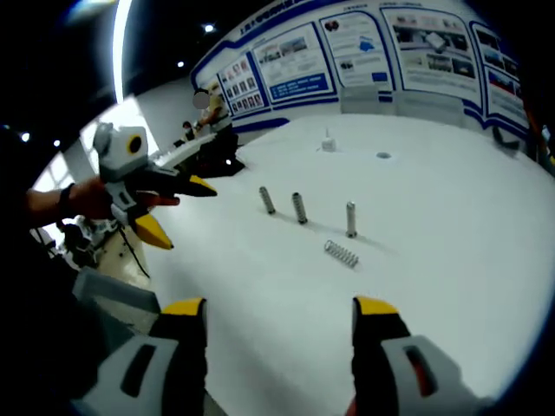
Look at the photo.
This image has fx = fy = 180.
Query: Figure out whether the spot at [336, 90] or the spot at [331, 300] is nearer the camera.
Result: the spot at [331, 300]
Query: How far does the spot at [299, 365] lie from the point of view of this shot? Say it as you would aloud.
Result: fourteen centimetres
Query: depth from camera for the spot at [403, 84]
Say it as you would aloud.
Result: one hundred eighteen centimetres
